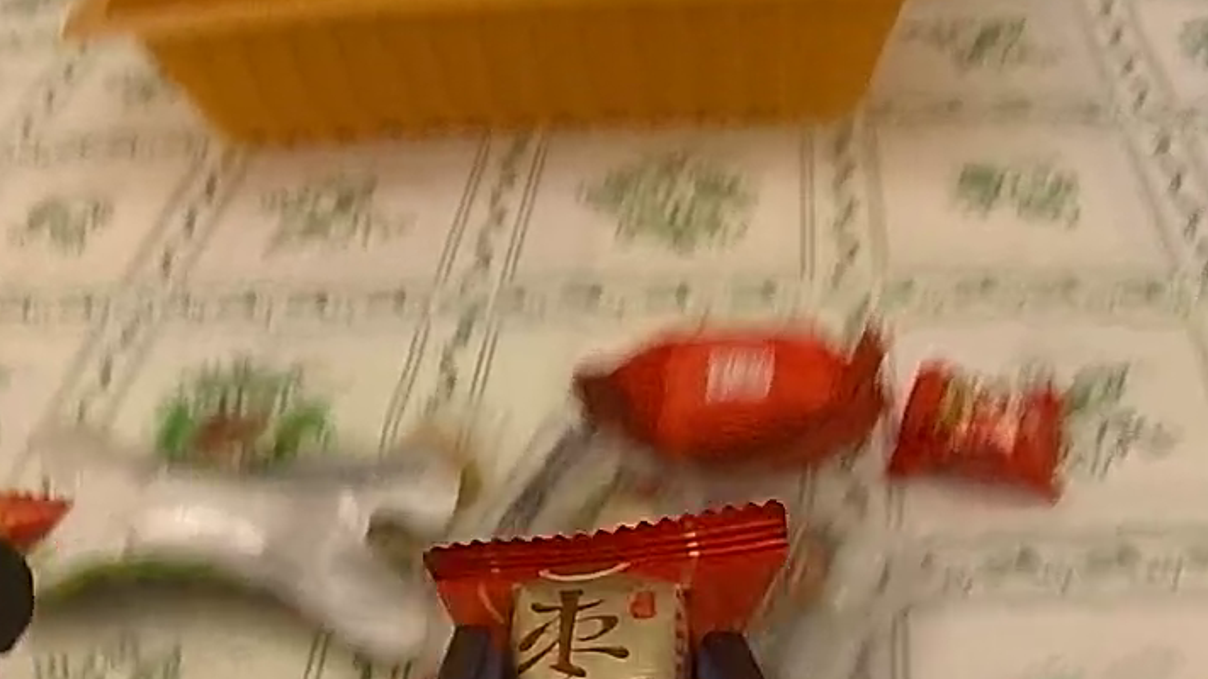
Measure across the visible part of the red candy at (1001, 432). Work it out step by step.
True size ≈ 3.7 cm
Endpoints: (901, 417), (1064, 442)
Size in the image = √((1064 − 901)² + (442 − 417)²) = 165 px
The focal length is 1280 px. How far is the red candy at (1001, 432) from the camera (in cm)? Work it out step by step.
Depth = focal length × true size / size in the image = 1280 × 3.7 / 165 = 28.7 cm
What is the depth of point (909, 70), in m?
0.403
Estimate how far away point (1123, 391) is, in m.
0.288
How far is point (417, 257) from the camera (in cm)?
36.1
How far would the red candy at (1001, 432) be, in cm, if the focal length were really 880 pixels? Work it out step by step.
Depth = focal length × true size / size in the image = 880 × 3.7 / 165 = 19.7 cm
